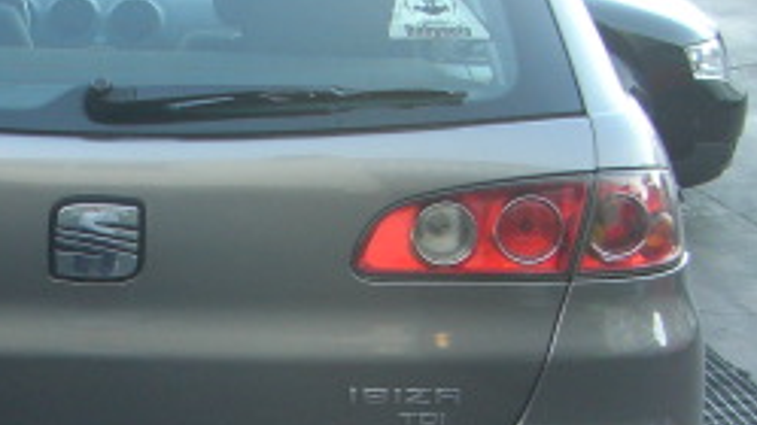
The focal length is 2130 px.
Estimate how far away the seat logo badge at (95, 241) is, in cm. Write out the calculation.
Endpoints: (49, 241), (143, 241)
True span ≈ 11.4 cm
Apparent span = 143 − 49 = 94 px
Distance = focal length × true span ÷ apparent span = 2130 × 11.4 ÷ 94 = 258.3 cm
